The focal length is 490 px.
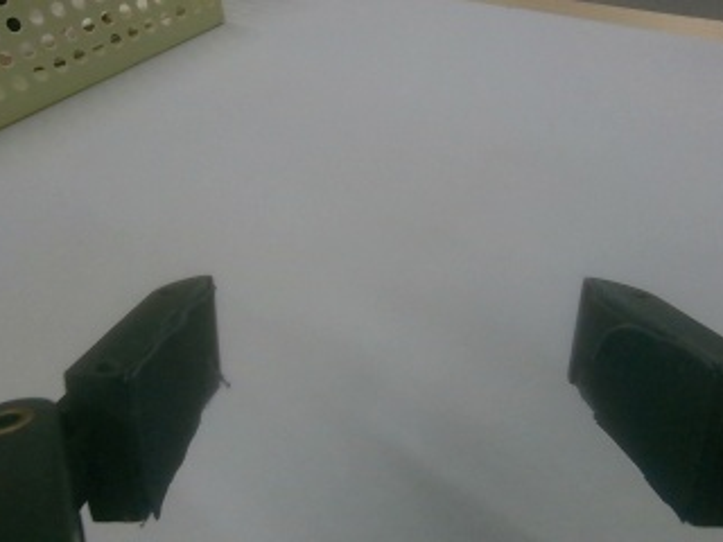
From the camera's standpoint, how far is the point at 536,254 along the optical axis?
0.206 metres

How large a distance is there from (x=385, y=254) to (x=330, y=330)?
0.149ft

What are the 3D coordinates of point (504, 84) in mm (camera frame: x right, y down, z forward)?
(90, -117, 310)

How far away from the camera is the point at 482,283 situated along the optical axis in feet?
0.648

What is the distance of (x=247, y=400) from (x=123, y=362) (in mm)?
107

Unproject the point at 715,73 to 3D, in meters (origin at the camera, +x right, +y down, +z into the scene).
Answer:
(0.215, -0.120, 0.302)

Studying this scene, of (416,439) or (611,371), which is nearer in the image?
(611,371)

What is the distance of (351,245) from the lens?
8.61 inches

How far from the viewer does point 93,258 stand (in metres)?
0.224

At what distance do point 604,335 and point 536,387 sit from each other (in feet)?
0.271

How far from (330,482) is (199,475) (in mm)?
41

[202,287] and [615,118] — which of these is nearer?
[202,287]

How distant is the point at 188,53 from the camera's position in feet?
1.255

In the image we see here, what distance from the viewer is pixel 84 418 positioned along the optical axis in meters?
0.064

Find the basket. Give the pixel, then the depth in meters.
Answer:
(16,55), 0.308 meters

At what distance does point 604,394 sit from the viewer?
89 mm

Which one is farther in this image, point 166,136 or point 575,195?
point 166,136

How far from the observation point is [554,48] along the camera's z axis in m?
0.342
